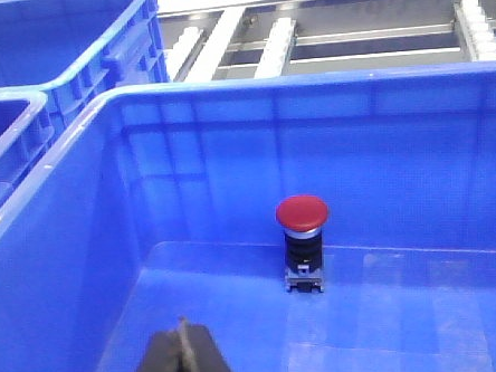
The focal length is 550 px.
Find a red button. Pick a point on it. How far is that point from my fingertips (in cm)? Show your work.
Where the fingertips would meet: pixel (183, 370), depth ≈ 11.7 cm
Red button: pixel (301, 212), depth ≈ 42.1 cm
Ahead = object depth - fingertip depth = 42.1 - 11.7 = 30.4 cm
Right of the fingertips ≈ 9.8 cm
Down from the fingertips ≈ -3.7 cm
Total distance = √(ahead² + right² + down²) = √(30.4² + 9.8² + (-3.7)²) = 32.2 cm
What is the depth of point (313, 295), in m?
0.452
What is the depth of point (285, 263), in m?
0.487
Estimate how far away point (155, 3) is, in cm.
71.8
